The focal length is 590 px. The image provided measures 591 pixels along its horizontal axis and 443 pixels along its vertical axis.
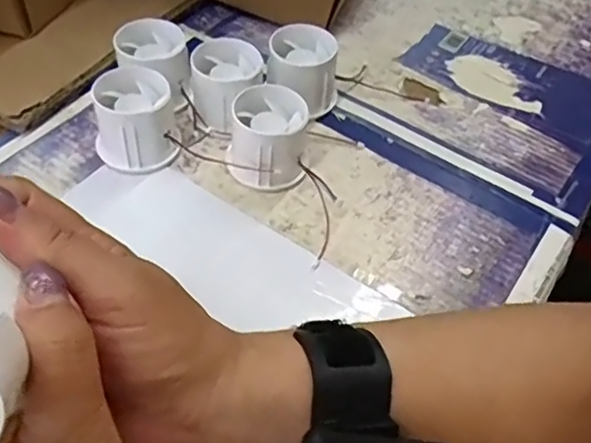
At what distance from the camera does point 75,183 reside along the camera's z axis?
40.5cm

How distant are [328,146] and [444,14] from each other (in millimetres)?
226

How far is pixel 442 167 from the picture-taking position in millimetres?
441

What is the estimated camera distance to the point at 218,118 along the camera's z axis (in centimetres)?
42.6

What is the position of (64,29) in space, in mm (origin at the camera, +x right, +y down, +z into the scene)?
(-191, -159, 491)

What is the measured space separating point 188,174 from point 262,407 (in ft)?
0.74

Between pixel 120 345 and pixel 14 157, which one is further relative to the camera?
pixel 14 157

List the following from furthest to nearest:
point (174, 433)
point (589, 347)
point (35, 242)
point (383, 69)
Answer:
1. point (383, 69)
2. point (589, 347)
3. point (174, 433)
4. point (35, 242)

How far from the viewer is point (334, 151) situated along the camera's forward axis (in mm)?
441

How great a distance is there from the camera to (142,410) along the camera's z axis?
218 mm

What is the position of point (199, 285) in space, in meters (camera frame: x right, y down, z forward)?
(-0.060, 0.040, 0.371)

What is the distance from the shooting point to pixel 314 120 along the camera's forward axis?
459 millimetres

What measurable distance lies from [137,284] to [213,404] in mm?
55

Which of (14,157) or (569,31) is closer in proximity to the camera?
(14,157)

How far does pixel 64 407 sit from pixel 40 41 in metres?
0.39

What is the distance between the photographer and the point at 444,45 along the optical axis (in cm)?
54.7

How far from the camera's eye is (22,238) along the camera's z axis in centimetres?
19.7

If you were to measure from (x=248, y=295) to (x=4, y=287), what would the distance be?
188 millimetres

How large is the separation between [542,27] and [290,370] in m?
0.48

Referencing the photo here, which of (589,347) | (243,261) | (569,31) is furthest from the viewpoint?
(569,31)

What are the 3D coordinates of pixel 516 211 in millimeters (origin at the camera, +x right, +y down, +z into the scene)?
(156, -7, 419)

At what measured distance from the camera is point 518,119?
48.1cm

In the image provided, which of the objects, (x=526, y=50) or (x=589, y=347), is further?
(x=526, y=50)
